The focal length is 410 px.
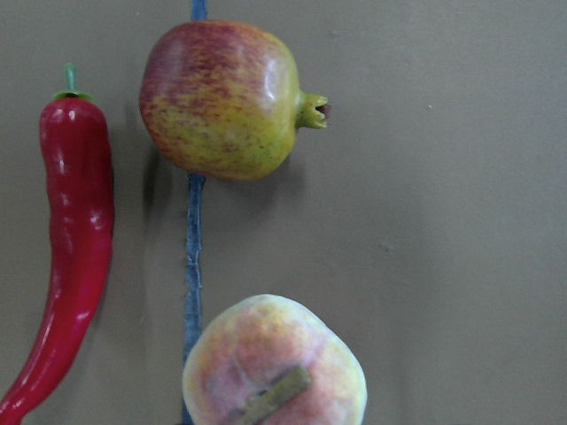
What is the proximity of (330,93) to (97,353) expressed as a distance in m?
0.200

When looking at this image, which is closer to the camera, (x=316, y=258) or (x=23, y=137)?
(x=316, y=258)

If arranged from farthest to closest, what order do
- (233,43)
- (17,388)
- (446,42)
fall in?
(446,42) → (17,388) → (233,43)

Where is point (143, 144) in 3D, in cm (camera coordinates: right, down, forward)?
(-8.3, -3.9, 24.2)

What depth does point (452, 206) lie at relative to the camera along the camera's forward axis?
0.225 m

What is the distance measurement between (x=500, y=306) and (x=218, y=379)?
0.152 m

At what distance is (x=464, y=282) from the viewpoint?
22.0 centimetres

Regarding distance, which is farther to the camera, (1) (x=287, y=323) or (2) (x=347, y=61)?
(2) (x=347, y=61)

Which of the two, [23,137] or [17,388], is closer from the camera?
[17,388]

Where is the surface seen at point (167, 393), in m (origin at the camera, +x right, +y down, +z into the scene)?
(-0.065, 0.102, 0.228)

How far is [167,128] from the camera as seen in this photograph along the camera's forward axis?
174mm

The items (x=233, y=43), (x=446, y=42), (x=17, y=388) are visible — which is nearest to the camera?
(x=233, y=43)

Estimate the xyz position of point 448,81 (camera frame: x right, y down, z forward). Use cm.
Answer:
(9.2, -7.3, 23.1)

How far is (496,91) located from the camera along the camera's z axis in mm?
228

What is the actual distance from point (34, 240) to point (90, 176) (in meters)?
0.061

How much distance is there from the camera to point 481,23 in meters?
0.232

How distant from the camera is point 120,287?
23.5cm

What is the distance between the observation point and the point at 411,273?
223mm

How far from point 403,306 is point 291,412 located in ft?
0.304

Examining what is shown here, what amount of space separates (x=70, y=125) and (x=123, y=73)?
5.3cm

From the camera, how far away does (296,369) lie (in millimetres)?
159

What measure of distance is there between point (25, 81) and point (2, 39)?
1.30 inches

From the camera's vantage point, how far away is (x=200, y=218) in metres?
0.235
